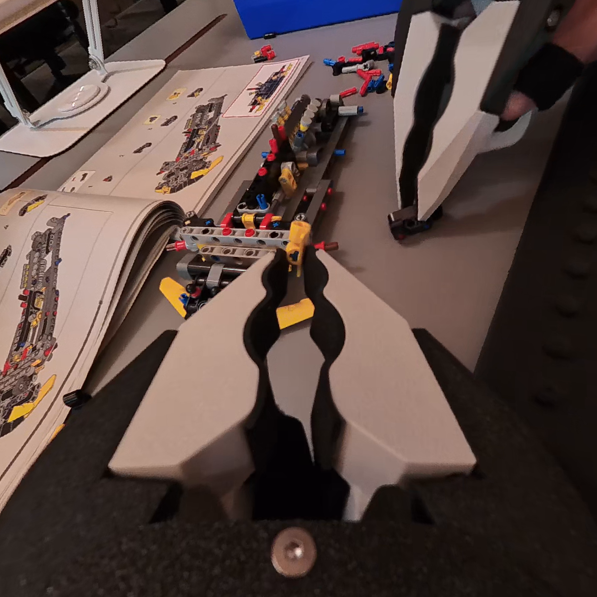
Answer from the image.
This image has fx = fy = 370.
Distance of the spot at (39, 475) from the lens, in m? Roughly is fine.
Close to 0.06 meters.
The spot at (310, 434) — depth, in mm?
Its depth is about 175 millimeters.
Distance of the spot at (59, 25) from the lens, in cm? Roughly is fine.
It's roughly 202 centimeters from the lens.
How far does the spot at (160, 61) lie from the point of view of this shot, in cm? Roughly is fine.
About 53 centimeters.
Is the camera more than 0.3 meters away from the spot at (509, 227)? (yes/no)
no
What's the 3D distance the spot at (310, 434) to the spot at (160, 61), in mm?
Roughly 576 millimeters.
